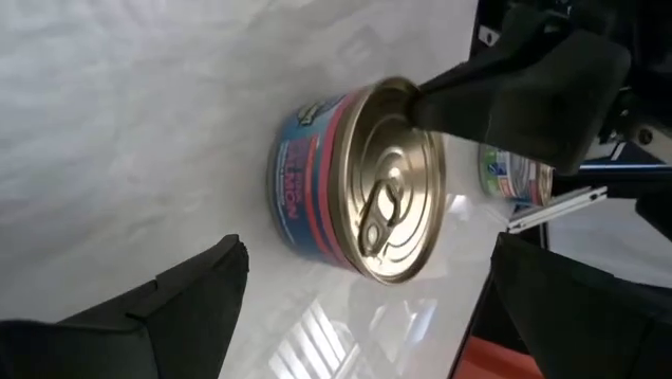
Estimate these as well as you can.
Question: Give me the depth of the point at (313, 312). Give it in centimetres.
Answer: 17.0 centimetres

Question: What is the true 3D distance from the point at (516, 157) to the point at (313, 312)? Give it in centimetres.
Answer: 28.9 centimetres

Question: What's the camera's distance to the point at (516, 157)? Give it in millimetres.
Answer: 356 millimetres

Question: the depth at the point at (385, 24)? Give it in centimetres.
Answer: 21.4 centimetres

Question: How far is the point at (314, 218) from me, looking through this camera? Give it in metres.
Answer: 0.126 metres

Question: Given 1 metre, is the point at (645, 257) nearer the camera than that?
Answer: no

